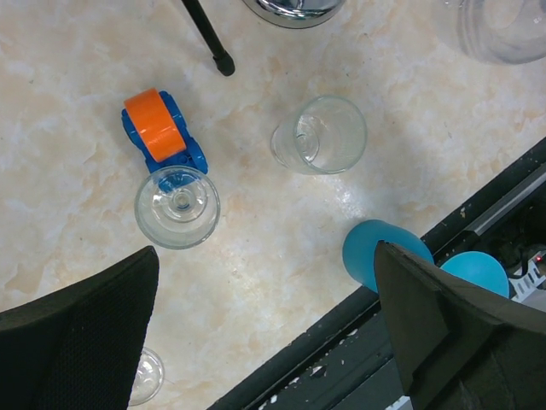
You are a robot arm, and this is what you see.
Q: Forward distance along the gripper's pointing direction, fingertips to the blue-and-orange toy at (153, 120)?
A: 18.1 cm
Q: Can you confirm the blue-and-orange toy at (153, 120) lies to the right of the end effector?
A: no
